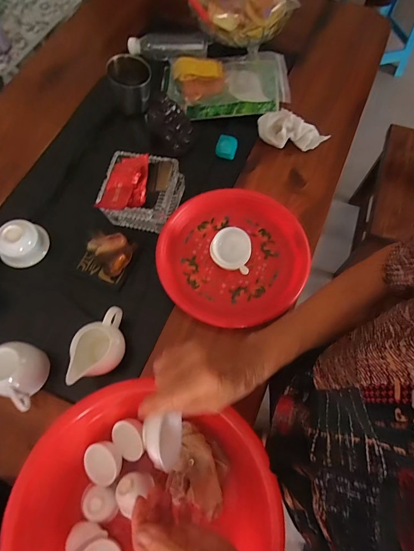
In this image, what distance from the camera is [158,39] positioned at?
0.766m

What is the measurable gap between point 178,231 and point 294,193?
243 mm

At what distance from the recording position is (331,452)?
0.289 m

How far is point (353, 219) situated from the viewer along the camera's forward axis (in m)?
1.377

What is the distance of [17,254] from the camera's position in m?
0.581

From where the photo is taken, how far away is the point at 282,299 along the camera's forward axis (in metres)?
0.539

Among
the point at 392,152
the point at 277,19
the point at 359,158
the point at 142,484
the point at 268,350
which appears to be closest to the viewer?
the point at 268,350

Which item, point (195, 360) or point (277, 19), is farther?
point (277, 19)

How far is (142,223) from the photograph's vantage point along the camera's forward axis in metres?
0.578

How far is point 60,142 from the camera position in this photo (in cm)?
70.4

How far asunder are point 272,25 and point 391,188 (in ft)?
2.620

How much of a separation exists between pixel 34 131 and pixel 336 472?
0.963 metres

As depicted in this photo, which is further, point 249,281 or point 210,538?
point 249,281

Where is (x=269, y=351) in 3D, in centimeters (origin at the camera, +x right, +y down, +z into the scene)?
(6.8, 8.2, 34.4)

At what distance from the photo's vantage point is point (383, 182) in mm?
1213

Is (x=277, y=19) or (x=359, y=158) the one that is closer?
(x=277, y=19)

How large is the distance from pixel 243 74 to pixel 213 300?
0.531 m

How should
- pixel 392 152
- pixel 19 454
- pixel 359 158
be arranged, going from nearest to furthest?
1. pixel 19 454
2. pixel 392 152
3. pixel 359 158

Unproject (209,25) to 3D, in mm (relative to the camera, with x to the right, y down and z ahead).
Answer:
(7, -526, 695)

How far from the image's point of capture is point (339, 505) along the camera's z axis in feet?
0.854

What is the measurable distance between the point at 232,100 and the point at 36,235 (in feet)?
1.592

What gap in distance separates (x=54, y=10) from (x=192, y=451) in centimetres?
144.5

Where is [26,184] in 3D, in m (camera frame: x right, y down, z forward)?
(-0.380, -0.191, 0.699)
